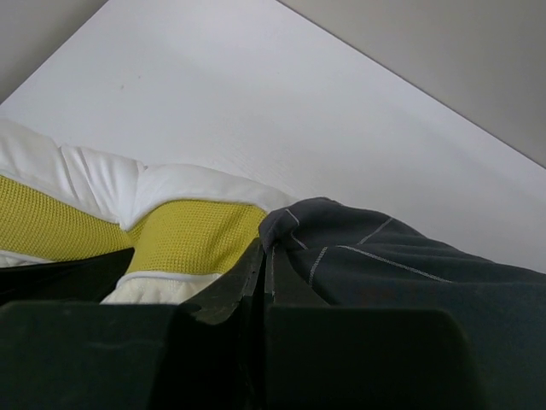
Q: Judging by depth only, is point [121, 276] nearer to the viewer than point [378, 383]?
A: No
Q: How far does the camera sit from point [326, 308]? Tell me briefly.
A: Somewhere near 3.3 cm.
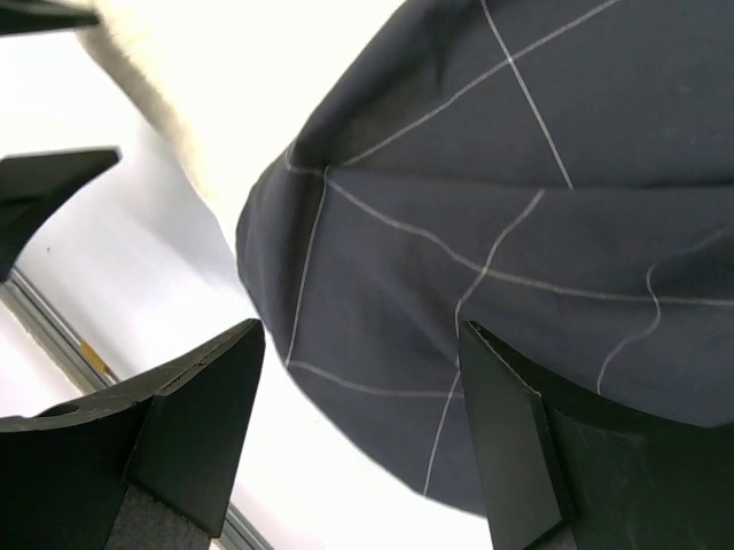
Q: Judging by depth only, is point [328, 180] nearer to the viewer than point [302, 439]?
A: Yes
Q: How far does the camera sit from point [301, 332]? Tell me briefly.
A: Somewhere near 23.5 cm.
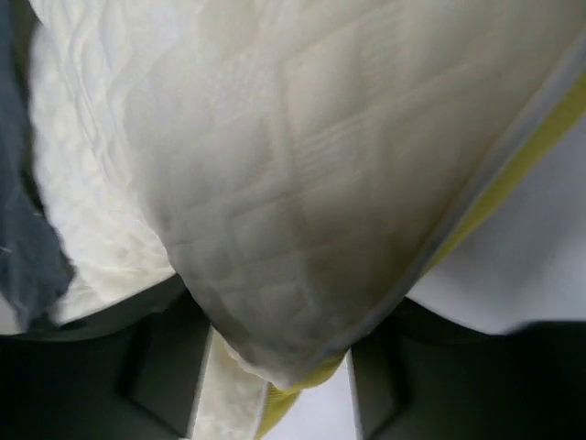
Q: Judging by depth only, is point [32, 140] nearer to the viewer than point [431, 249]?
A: No
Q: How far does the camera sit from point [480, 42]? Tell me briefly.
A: Somewhere near 7.2 cm.
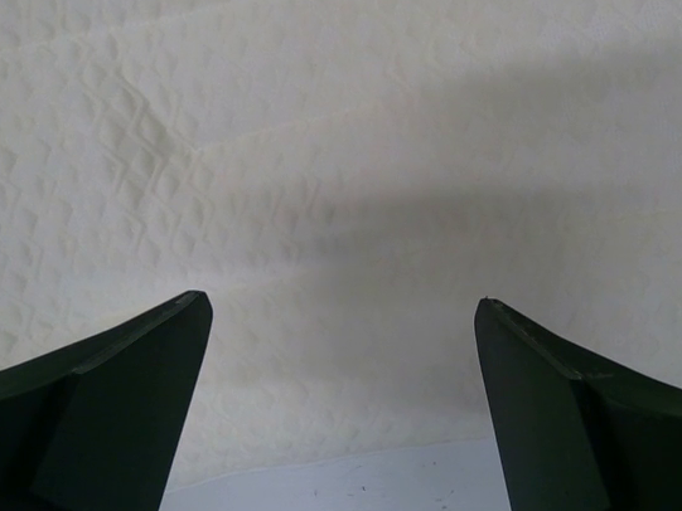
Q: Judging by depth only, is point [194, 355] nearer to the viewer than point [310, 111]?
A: Yes
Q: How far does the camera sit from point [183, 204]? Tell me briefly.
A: Somewhere near 21.3 cm.
